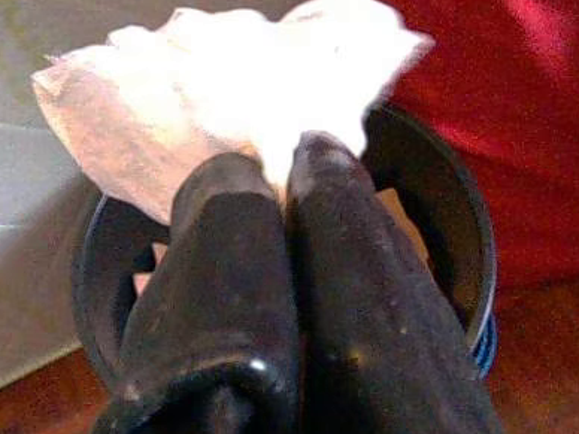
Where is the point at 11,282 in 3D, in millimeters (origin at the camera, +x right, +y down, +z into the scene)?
(-272, 64, 569)

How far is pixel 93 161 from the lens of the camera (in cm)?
10.9

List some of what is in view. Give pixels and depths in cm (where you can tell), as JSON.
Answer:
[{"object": "crumpled white tissue", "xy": [235, 88], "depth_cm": 10.0}, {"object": "round black bin", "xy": [443, 224]}]

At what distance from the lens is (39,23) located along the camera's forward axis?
0.39 metres

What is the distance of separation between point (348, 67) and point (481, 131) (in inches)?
14.69

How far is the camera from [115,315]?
441 millimetres

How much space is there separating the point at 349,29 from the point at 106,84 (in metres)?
0.05

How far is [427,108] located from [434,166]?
4.5 centimetres

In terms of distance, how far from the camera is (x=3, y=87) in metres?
0.41

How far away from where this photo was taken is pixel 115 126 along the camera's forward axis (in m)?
0.10

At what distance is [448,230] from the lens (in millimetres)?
449

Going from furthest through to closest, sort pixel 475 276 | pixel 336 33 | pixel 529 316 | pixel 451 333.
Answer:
pixel 529 316, pixel 475 276, pixel 336 33, pixel 451 333

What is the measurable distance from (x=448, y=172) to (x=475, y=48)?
86mm

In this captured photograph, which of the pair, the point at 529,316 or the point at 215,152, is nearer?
the point at 215,152

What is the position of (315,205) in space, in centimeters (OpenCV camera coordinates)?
(0.3, -0.1, 7.2)

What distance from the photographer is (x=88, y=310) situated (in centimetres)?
40.5

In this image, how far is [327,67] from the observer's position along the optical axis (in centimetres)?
11.1

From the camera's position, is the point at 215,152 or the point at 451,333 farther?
the point at 215,152
